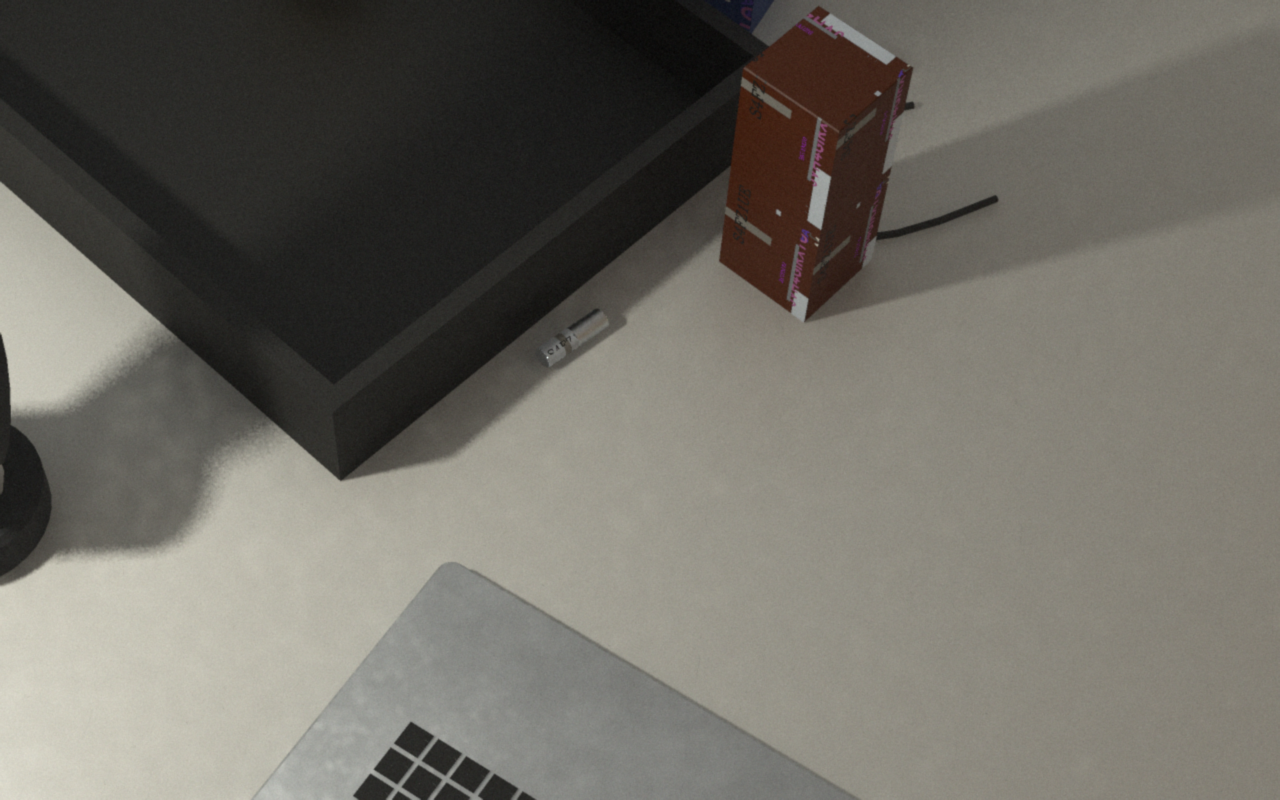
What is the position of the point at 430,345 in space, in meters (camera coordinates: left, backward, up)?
(0.126, -1.315, 0.033)

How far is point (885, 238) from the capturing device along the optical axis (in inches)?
57.41

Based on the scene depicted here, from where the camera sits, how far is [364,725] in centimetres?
123.1

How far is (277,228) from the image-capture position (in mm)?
1438

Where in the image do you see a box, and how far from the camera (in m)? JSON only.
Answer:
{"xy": [812, 161], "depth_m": 1.300}

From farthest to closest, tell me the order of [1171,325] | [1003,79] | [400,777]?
1. [1003,79]
2. [1171,325]
3. [400,777]

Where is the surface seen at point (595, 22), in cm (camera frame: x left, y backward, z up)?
(3.2, -155.5, 26.8)

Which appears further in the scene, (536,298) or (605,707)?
(536,298)

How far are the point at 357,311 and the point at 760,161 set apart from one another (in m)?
0.277

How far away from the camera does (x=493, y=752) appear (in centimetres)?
122.6

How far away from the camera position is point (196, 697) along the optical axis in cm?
124.9

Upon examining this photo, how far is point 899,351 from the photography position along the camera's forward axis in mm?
1409

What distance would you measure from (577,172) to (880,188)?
21.8cm

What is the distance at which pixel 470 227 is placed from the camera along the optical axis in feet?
4.744

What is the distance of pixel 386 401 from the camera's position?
4.318ft

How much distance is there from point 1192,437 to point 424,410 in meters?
0.483

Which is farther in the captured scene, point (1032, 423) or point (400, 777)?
point (1032, 423)

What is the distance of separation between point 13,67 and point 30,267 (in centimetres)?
17.3
